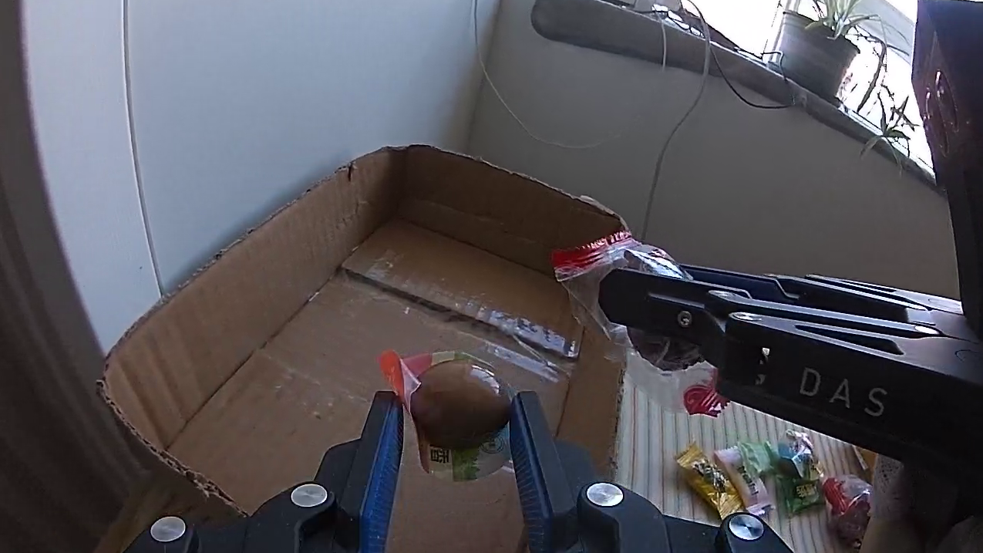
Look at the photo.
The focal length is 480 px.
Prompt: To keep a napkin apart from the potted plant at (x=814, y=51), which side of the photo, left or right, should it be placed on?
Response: left

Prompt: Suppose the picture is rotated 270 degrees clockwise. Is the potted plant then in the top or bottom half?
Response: top

